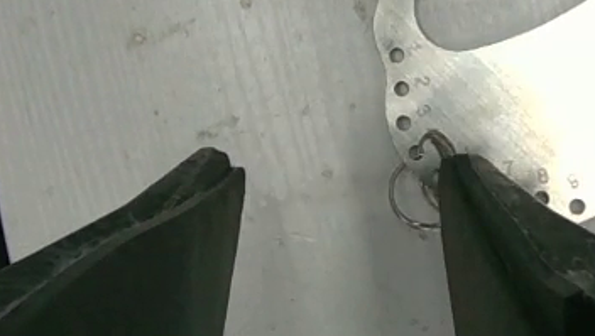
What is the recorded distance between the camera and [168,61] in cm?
22.7

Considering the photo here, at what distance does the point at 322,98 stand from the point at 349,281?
0.05m

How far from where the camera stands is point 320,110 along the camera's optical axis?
8.55 inches

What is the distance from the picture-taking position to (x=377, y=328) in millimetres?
220

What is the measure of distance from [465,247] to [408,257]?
0.305ft

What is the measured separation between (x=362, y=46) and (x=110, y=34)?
0.08 metres

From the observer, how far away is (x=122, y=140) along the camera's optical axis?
233 mm

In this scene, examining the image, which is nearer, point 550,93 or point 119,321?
point 119,321

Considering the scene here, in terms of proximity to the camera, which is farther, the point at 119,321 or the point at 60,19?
the point at 60,19

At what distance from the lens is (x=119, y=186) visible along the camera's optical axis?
23.4 centimetres

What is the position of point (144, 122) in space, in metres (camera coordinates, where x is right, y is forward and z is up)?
(-0.047, 0.230, 0.015)

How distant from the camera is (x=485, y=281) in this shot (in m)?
0.10

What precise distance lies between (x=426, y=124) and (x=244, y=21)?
0.06 meters

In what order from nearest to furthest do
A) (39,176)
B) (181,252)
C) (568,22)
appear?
(181,252) → (568,22) → (39,176)

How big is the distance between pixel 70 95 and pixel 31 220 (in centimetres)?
4.2

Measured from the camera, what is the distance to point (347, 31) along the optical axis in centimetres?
21.3

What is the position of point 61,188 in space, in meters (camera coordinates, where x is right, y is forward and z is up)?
(-0.074, 0.239, -0.006)

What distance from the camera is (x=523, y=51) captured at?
202 mm

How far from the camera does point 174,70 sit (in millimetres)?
227

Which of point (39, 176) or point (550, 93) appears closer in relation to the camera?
point (550, 93)

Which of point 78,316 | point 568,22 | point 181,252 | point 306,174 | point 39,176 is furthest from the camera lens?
point 39,176

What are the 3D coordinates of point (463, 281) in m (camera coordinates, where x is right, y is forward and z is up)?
(0.028, 0.125, -0.019)

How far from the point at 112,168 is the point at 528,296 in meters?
0.17
